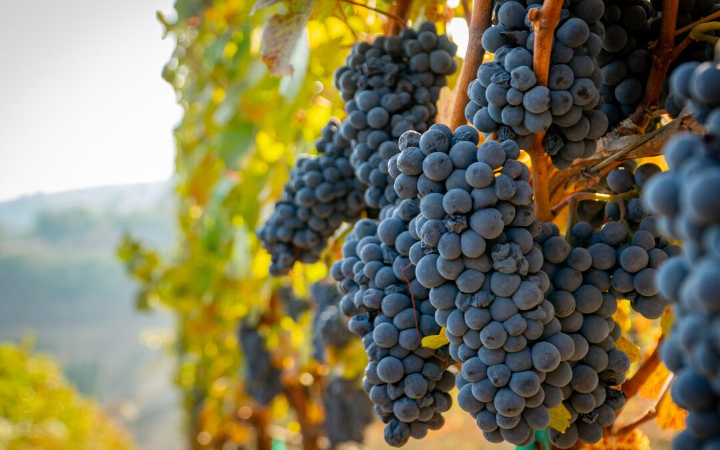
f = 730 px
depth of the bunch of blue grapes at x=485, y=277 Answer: The camera is 0.410 meters from the bunch of blue grapes at x=485, y=277.
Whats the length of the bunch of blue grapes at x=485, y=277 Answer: Maybe 0.180 meters.
